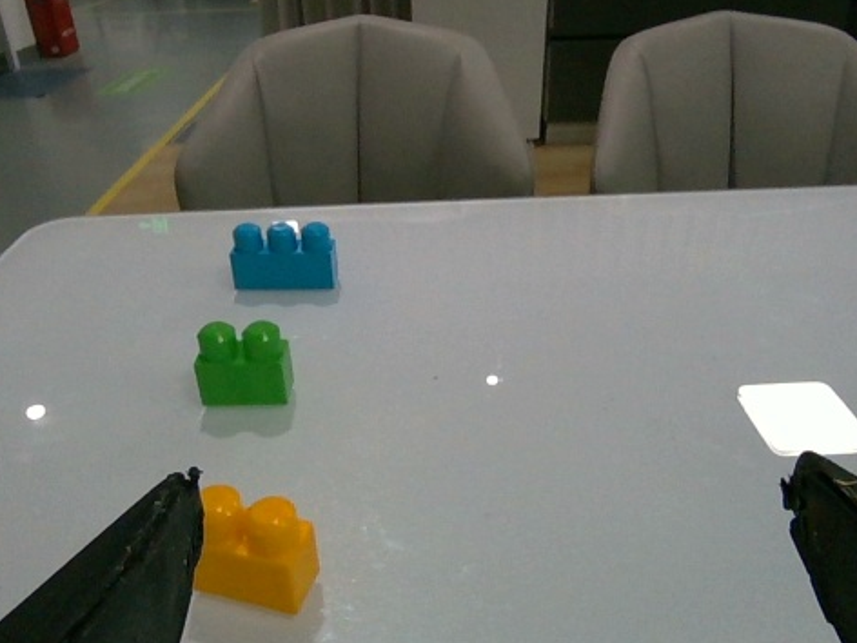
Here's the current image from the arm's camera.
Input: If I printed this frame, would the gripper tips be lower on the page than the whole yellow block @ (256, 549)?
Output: no
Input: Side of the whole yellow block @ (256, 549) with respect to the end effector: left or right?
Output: left
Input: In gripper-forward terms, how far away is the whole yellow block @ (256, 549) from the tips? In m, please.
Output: 0.18 m
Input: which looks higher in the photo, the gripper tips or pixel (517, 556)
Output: the gripper tips
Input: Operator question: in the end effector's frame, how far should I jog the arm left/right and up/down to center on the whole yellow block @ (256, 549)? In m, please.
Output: 0.09 m left and 0.22 m down
